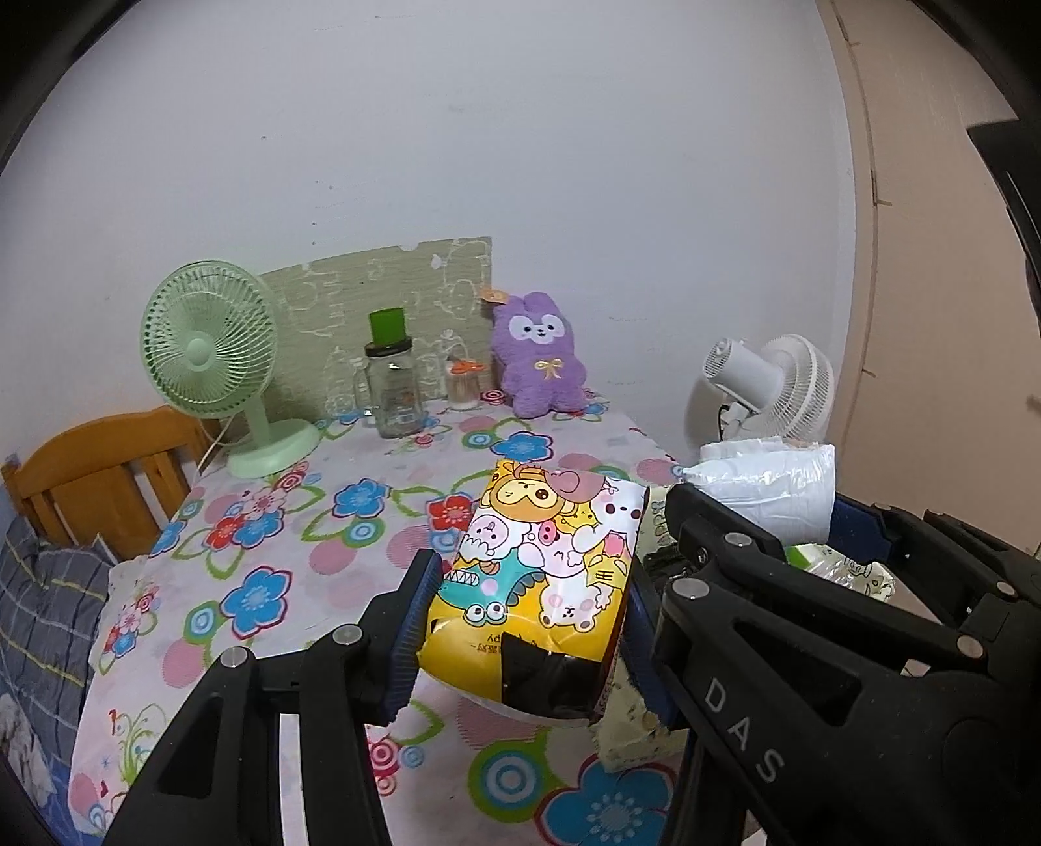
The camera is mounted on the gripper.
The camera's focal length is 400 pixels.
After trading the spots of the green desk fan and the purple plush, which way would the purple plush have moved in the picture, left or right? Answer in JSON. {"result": "left"}
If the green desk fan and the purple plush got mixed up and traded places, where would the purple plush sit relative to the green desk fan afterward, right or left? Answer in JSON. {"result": "left"}
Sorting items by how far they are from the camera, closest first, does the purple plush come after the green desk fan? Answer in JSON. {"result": "yes"}
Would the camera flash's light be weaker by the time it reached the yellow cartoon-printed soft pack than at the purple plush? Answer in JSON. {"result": "no"}
